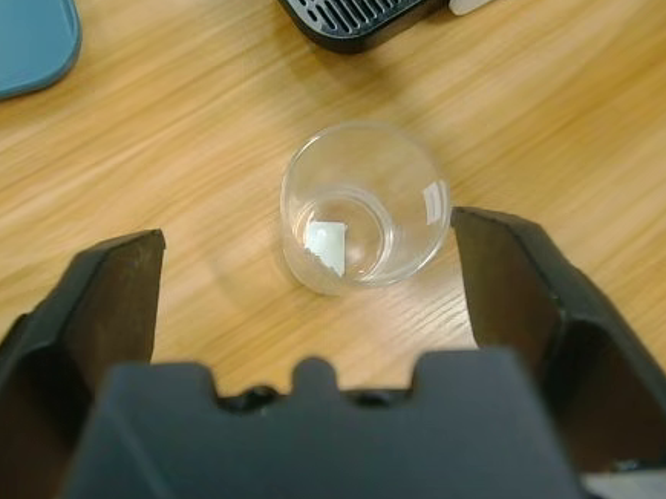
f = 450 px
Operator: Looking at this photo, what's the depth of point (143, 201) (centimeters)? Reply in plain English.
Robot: The camera is 25.6 cm from point (143, 201).
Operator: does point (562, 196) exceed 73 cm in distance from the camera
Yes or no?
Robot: No.
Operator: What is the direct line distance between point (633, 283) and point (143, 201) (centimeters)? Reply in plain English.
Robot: Approximately 29.9 cm.
